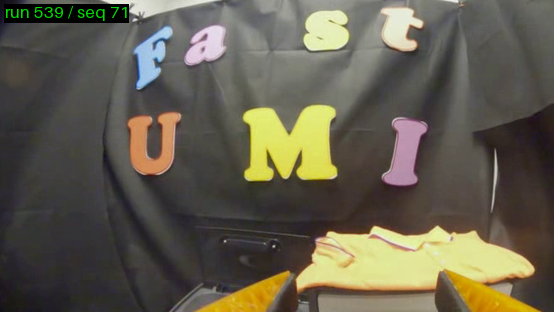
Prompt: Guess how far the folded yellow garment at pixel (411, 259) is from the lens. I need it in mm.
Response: 423

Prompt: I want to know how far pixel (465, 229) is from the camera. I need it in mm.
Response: 804

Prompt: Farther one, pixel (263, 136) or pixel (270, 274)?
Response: pixel (263, 136)

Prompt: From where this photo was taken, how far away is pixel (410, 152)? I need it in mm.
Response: 959

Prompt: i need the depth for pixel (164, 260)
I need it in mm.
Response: 1246

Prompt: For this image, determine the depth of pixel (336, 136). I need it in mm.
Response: 1013

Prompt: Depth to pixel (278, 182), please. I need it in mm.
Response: 1056

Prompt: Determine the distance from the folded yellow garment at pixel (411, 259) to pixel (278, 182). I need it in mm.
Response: 683

